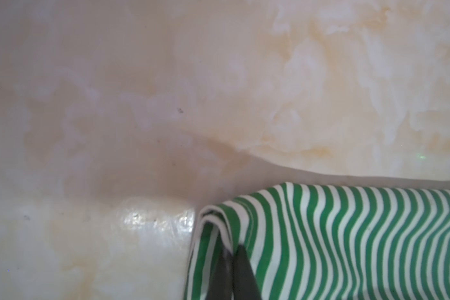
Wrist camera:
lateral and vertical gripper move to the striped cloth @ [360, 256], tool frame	3.4 inches to the right, then 1.7 inches down.
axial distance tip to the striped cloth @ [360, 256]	1.2 inches.
